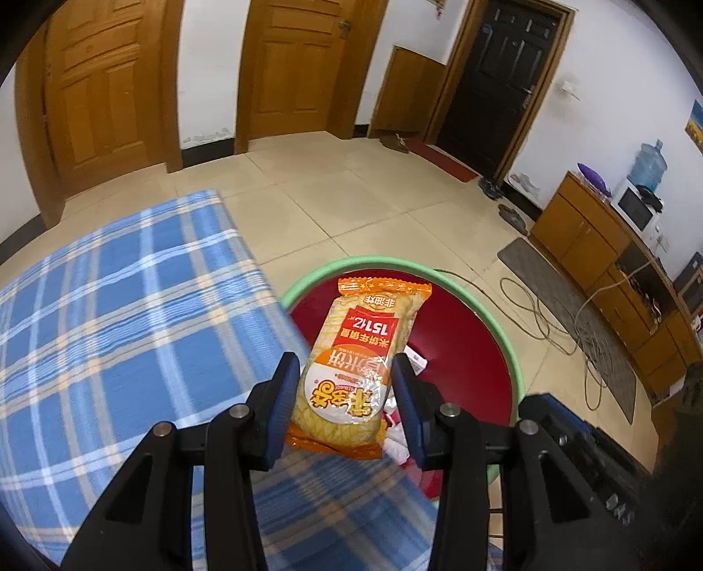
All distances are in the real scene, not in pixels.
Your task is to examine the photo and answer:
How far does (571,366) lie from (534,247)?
91.1cm

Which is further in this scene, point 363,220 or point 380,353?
point 363,220

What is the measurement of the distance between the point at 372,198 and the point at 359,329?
4.524 ft

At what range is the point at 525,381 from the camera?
0.842m

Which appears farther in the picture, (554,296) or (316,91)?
(316,91)

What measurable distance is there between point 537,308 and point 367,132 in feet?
6.188

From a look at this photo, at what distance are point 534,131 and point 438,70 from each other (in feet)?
3.348

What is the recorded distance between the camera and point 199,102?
1044 mm

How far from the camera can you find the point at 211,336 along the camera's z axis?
0.170 m

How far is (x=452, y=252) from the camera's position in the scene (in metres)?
1.241

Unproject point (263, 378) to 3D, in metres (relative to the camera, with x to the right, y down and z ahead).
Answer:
(-0.055, 0.057, 0.161)

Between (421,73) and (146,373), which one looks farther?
(421,73)

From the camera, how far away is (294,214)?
117.5 cm

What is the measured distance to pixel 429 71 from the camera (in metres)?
1.725

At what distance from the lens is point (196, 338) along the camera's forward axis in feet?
0.546

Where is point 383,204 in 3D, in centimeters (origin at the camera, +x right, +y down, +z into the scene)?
(18.7, -45.4, 137.8)

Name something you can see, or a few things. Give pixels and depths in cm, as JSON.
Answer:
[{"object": "blue plaid cloth", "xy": [123, 334], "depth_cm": 15.0}, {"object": "bin", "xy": [512, 365], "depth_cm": 21.9}]

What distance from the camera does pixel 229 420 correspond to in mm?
67
